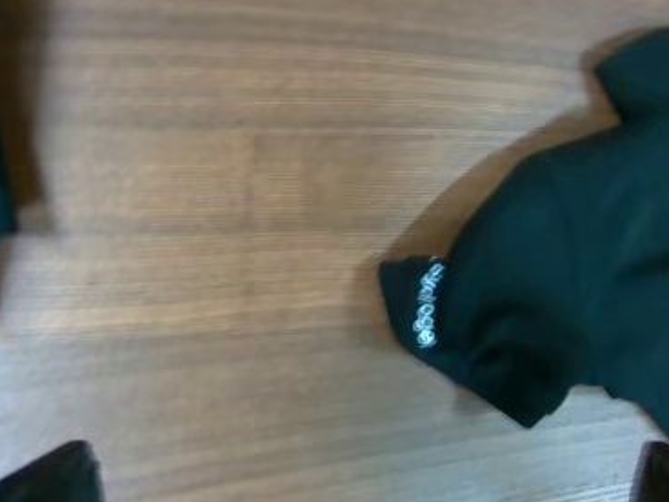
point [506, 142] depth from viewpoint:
35.7 cm
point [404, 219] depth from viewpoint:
33.8 cm
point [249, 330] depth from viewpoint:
31.3 cm
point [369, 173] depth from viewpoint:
33.0 cm
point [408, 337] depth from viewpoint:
32.5 cm
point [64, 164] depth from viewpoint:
28.3 cm
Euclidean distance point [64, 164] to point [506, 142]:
24.4 cm
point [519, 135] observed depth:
35.9 cm
